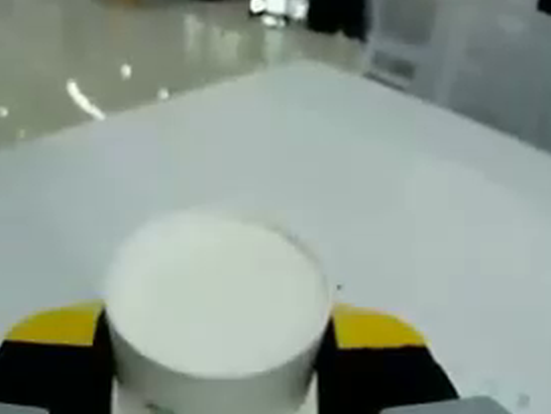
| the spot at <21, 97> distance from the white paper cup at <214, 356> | 311 centimetres |
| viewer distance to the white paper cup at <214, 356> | 8 centimetres |
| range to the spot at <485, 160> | 70 centimetres |
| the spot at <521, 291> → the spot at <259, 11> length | 507 centimetres |
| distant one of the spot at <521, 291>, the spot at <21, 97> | the spot at <21, 97> |
